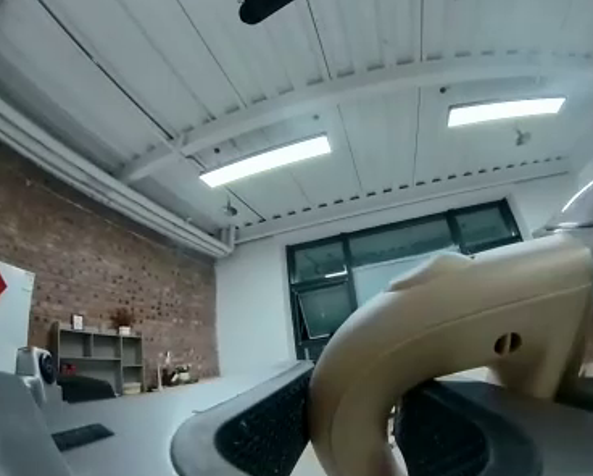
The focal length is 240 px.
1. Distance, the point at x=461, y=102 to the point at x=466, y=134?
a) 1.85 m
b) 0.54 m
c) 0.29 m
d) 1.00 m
b
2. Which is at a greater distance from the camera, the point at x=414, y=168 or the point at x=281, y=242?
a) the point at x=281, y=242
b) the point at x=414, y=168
a
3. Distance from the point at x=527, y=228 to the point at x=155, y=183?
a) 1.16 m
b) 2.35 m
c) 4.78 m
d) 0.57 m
c
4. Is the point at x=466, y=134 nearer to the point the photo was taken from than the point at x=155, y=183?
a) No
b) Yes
b
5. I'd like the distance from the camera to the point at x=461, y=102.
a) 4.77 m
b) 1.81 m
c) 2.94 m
b
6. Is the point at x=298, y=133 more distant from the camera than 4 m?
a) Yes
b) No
b
